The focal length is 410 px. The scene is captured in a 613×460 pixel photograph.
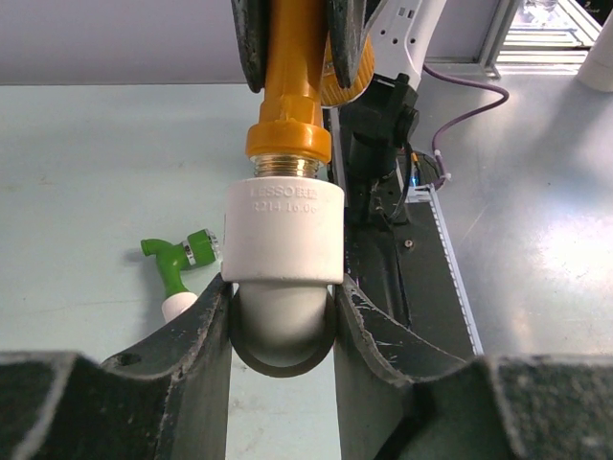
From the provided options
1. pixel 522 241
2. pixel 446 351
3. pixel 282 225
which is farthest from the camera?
pixel 522 241

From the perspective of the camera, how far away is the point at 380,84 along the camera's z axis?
0.45m

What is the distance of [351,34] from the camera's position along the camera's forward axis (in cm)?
12.0

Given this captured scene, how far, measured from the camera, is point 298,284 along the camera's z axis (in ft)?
0.38

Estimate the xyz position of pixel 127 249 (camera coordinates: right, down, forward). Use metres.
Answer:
(-0.216, 0.024, 0.489)

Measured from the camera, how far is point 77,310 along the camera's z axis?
0.44 m

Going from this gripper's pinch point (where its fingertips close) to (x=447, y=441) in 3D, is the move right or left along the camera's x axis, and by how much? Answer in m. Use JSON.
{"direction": "right", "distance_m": 0.024}

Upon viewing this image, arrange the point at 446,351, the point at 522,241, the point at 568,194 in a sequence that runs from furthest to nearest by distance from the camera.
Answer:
the point at 568,194, the point at 522,241, the point at 446,351

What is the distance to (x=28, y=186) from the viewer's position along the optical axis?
1.815ft

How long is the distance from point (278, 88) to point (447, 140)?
55.9cm

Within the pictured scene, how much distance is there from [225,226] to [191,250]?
0.34 metres

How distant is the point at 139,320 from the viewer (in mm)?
431

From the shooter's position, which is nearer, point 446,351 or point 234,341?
point 234,341

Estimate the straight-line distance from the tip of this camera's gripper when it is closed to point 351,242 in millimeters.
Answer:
355

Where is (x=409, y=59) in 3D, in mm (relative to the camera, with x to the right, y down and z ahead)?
(107, -178, 434)

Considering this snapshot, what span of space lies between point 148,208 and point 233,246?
1.491 ft

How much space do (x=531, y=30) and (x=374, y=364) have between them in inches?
39.76

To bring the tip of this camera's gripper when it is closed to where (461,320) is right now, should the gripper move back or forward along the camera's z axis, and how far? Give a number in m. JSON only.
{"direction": "forward", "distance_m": 0.287}

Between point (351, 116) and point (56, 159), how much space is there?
43.4 cm

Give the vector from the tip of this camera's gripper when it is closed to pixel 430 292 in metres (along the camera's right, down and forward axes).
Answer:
(0.143, 0.051, 0.307)

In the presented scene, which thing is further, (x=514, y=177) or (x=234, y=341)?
(x=514, y=177)

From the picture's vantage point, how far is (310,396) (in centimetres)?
38.8

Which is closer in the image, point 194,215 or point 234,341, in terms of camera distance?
point 234,341

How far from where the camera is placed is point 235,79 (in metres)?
0.79

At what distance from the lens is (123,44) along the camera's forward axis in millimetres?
733

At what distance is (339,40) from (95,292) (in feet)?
1.41

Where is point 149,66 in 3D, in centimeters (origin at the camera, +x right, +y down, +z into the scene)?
(-29.7, -30.9, 76.7)
